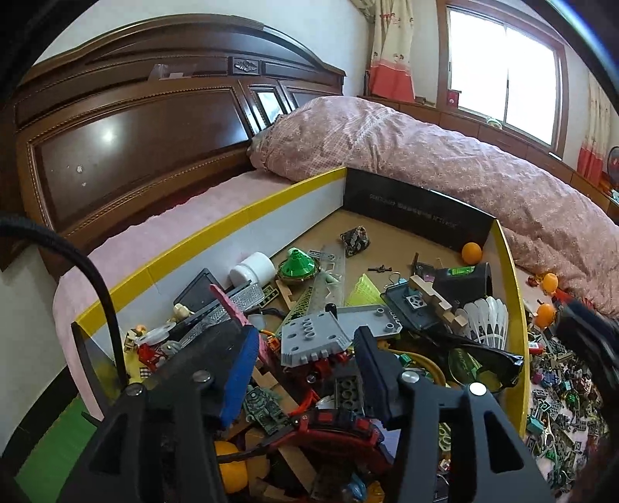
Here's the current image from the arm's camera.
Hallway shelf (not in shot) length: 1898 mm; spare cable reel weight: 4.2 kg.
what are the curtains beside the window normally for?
blocking light and giving privacy

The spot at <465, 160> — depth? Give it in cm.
43.7 centimeters

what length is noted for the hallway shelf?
1898 mm

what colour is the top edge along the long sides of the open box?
yellow

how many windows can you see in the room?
one

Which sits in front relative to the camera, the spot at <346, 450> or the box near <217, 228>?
the spot at <346, 450>

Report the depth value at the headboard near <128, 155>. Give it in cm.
39.4 centimeters

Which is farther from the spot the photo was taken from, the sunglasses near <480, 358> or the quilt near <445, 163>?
the quilt

